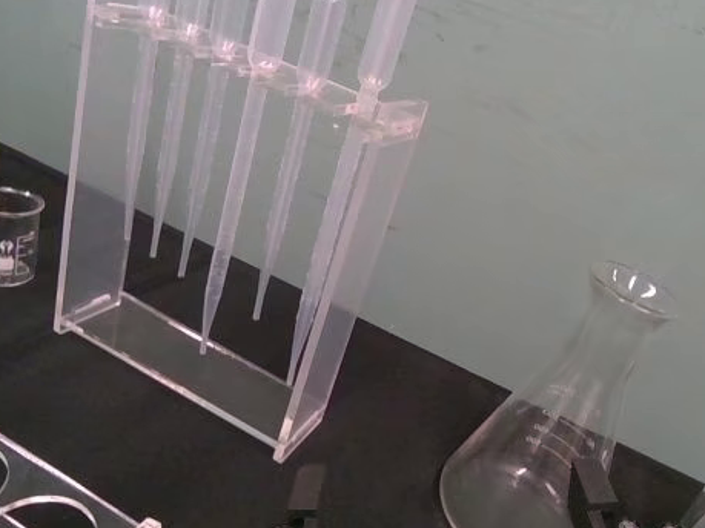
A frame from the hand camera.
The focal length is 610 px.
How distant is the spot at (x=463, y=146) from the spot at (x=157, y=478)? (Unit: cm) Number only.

48.1

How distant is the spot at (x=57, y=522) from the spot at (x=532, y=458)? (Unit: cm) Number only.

20.5

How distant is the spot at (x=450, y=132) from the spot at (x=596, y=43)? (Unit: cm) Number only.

17.2

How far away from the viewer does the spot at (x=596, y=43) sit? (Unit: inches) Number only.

22.3

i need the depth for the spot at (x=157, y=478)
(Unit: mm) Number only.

290

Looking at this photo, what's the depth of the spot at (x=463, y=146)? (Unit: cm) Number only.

65.6

